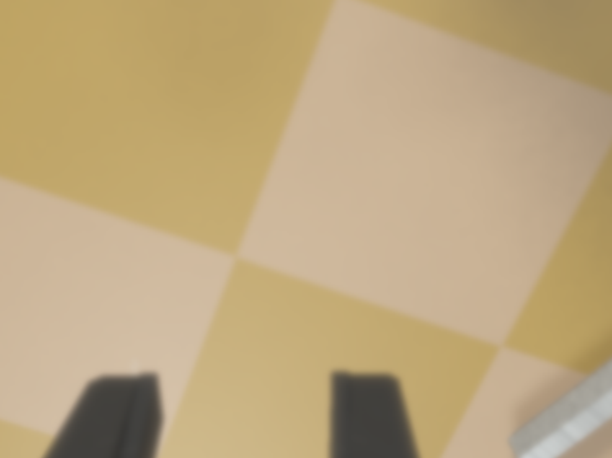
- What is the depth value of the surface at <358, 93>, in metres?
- 0.104 metres.
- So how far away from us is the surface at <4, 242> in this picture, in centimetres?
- 11.4 centimetres.
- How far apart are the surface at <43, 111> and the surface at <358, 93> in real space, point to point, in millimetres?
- 31 millimetres.
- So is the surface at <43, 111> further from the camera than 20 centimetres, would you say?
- No.
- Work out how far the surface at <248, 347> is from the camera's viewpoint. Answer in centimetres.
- 11.9 centimetres.
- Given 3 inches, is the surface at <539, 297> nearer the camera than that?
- No.
